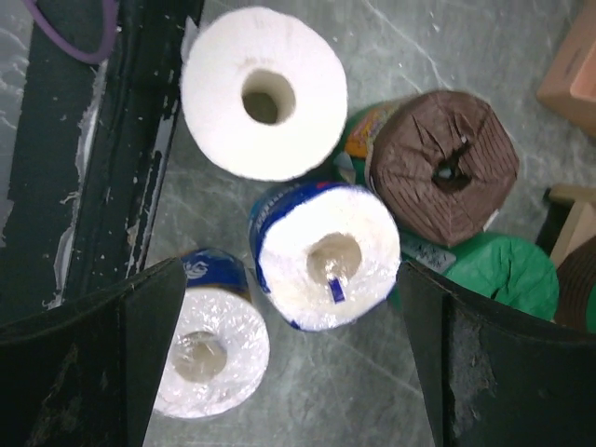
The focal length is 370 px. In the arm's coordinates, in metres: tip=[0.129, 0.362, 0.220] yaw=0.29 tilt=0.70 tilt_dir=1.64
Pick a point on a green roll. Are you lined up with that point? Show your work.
Green roll: at (501, 267)
Going straight down, the gripper lands at: (270, 212)
Error right in the image ~ 0.177 m
Error up in the image ~ -0.043 m
Image right, in the arm's axes = (cos(yaw), sin(yaw)) = (cos(0.29), sin(0.29)) = (0.958, 0.286)
Image up, in the arm's axes = (-sin(yaw), cos(yaw)) = (-0.286, 0.958)
Move = error right * image right + error up * image up = 0.177 * (0.958, 0.286) + (-0.043) * (-0.286, 0.958) = (0.182, 0.009) m
Goal = tip + move = (0.129, 0.362) + (0.182, 0.009) = (0.311, 0.371) m
Distance to move = sqrt(0.182**2 + 0.009**2) = 0.182 m
Lined up (within 0.02 m)? 0.182 >= 0.02, so no
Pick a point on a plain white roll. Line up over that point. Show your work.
Plain white roll: at (257, 50)
Going straight down, the gripper lands at: (270, 212)
Error right in the image ~ -0.008 m
Error up in the image ~ 0.107 m
Image right, in the arm's axes = (cos(yaw), sin(yaw)) = (cos(0.29), sin(0.29)) = (0.958, 0.286)
Image up, in the arm's axes = (-sin(yaw), cos(yaw)) = (-0.286, 0.958)
Move = error right * image right + error up * image up = -0.008 * (0.958, 0.286) + 0.107 * (-0.286, 0.958) = (-0.038, 0.100) m
Goal = tip + move = (0.129, 0.362) + (-0.038, 0.100) = (0.091, 0.462) m
Distance to move = sqrt((-0.038)**2 + 0.100**2) = 0.107 m
Already lined up (within 0.02 m)? 0.107 >= 0.02, so no
